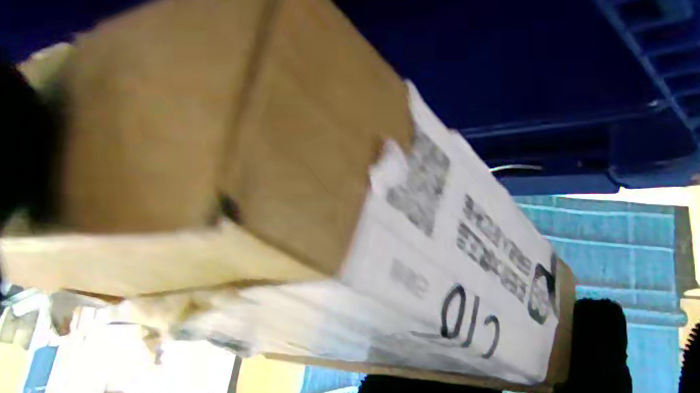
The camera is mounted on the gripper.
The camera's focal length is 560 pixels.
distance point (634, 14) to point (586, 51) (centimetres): 8.5
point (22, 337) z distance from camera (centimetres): 32.6
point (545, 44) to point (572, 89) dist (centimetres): 2.0
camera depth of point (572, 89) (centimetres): 16.8
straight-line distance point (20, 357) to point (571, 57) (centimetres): 31.9
